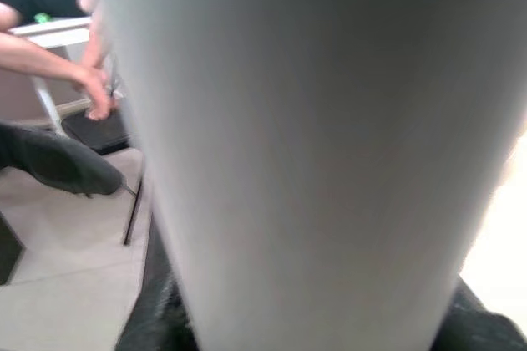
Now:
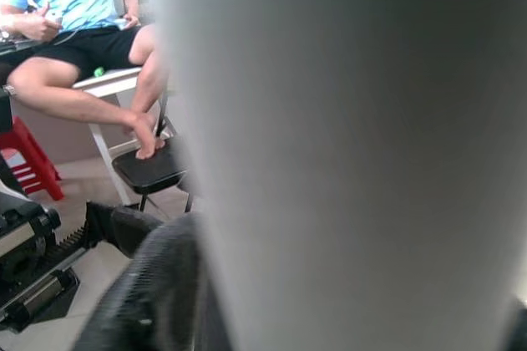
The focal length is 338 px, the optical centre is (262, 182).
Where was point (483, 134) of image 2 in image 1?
out of view
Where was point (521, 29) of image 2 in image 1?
out of view
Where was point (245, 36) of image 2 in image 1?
out of view
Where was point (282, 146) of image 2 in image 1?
out of view
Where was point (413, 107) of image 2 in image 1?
out of view
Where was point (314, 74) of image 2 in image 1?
out of view
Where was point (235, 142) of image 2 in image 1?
out of view
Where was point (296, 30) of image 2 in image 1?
out of view
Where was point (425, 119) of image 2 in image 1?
out of view
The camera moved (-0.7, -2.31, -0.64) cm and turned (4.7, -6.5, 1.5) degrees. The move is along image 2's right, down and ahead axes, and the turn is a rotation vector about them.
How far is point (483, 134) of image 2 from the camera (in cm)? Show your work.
In image 1: out of view, so can't triangulate
Depth ≈ 4.7 cm
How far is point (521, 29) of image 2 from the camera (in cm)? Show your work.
In image 1: out of view, so can't triangulate
Depth ≈ 4.3 cm
